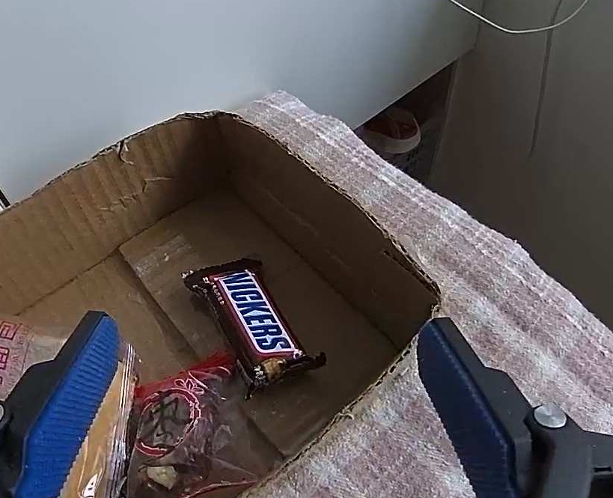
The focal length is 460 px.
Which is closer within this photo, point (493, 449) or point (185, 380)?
point (493, 449)

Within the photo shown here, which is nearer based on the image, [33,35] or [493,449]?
[493,449]

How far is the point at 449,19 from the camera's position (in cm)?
50.8

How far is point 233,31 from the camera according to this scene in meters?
0.302

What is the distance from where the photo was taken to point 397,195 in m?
0.280

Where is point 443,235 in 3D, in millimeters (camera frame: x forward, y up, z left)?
(262, 7, -80)

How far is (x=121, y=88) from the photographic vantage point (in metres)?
0.267

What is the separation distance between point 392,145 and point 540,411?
2.011 feet

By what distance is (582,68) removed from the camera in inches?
19.06

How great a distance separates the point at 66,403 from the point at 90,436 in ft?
0.287

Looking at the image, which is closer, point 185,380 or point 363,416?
point 185,380

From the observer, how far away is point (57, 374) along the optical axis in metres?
0.082

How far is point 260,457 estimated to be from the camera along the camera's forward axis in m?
0.192

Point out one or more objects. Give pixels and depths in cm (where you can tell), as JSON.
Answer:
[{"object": "clear red-printed bag", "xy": [180, 436]}, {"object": "cloth", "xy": [523, 325], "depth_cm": 23.0}, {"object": "cardboard box", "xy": [53, 236], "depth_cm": 22.3}]

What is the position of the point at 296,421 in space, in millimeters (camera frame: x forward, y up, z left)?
(202, -80, 4)

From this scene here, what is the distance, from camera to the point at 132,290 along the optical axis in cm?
24.1

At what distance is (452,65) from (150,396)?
644mm

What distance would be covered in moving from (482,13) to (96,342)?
2.138ft
